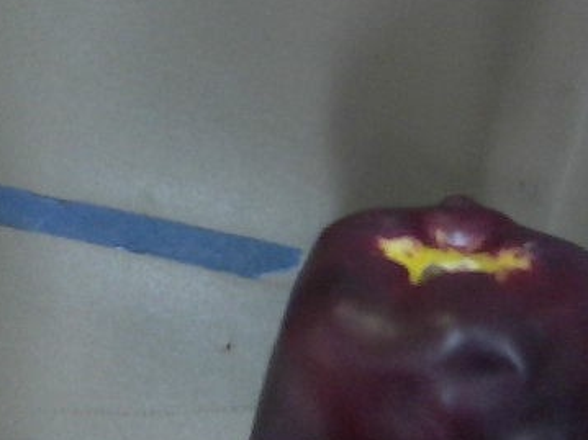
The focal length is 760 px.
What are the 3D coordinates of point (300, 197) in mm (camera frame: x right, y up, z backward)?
(1, 5, -165)

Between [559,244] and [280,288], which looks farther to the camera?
[280,288]

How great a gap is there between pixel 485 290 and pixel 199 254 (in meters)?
0.07

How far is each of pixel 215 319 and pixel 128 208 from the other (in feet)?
0.11

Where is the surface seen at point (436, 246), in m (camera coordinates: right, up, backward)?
(0.026, -0.005, -0.138)

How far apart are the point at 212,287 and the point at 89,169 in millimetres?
38

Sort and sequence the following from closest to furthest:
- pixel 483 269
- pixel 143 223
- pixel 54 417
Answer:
pixel 483 269
pixel 143 223
pixel 54 417

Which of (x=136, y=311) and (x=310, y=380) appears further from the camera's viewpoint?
(x=136, y=311)

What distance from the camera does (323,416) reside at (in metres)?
0.13

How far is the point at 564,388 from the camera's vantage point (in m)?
0.13

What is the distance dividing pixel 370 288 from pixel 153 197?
0.06m

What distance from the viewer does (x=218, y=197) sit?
170 millimetres

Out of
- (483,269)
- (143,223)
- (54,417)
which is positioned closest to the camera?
(483,269)

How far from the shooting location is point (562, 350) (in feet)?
0.42

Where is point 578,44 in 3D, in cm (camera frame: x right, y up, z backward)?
(5.4, 3.3, -14.0)

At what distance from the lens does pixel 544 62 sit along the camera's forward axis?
14.2cm

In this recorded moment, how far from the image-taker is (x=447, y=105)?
15.0 cm

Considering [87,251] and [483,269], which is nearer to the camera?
[483,269]

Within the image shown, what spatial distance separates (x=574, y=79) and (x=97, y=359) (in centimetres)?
13.0

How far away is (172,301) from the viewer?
0.18 meters

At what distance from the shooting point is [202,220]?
17.3 centimetres

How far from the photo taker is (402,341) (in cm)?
12.6

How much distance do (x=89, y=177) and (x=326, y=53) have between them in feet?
0.20
